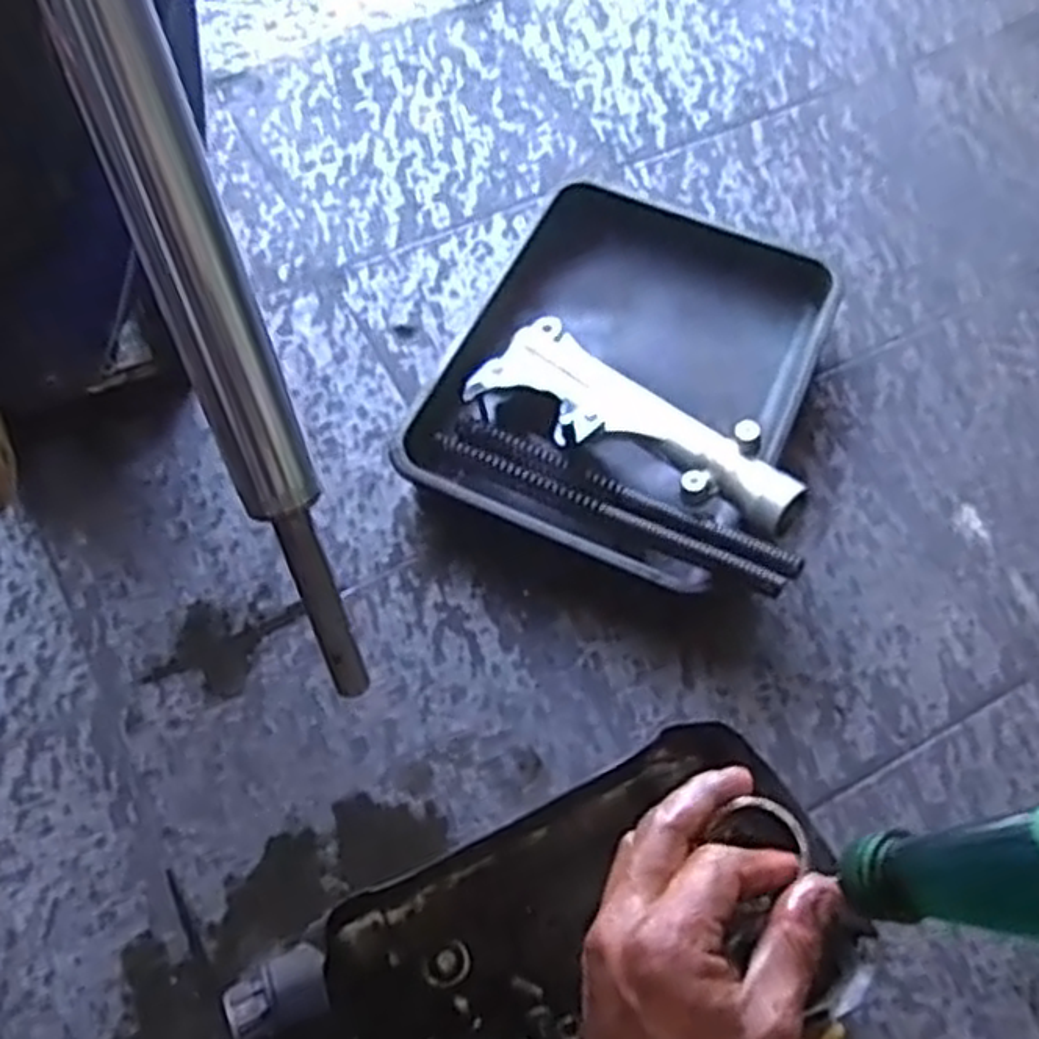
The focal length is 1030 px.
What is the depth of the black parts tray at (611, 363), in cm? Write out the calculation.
Edges: (404, 427), (803, 563)
Physical span ≈ 34.9 cm
Span in pixels = sqrt((803 - 404)^2 + (563 - 427)^2) = 422 px
Distance from the camera = focal length * physical span / span in pixels = 1030 * 34.9 / 422 = 85.2 cm
